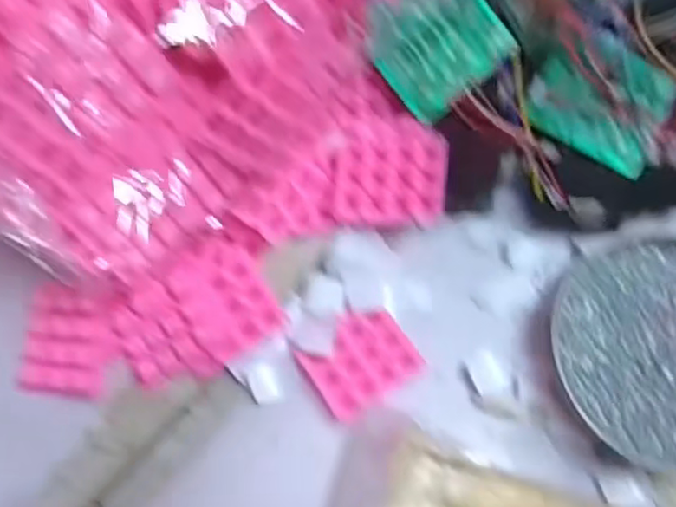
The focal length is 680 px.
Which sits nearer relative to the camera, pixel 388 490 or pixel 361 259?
pixel 388 490

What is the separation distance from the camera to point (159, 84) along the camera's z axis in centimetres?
32.5

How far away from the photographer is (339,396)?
0.369 meters

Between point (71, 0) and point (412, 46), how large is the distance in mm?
194

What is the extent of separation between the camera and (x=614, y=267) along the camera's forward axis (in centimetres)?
41.7

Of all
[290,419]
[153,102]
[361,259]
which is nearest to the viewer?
[153,102]

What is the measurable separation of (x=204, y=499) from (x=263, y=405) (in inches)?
2.42

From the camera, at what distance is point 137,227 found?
326 mm

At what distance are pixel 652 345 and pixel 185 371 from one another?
0.875ft

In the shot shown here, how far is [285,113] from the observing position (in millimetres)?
342

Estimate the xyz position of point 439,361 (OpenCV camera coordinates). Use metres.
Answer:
(0.057, 0.064, 0.391)

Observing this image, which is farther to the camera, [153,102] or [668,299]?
[668,299]

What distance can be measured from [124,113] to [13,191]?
62 millimetres

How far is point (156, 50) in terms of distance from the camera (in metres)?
0.322

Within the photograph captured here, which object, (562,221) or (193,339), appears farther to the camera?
(562,221)

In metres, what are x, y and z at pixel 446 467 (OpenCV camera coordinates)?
(0.056, 0.112, 0.343)

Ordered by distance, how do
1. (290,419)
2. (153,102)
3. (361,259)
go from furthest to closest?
(361,259) > (290,419) > (153,102)

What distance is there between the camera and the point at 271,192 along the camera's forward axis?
14.97 inches

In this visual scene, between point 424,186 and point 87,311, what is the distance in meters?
0.198

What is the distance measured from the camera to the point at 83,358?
1.153 ft

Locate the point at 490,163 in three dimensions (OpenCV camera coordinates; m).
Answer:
(0.089, -0.050, 0.428)

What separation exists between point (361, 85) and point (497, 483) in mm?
243

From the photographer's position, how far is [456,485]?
34.1 centimetres
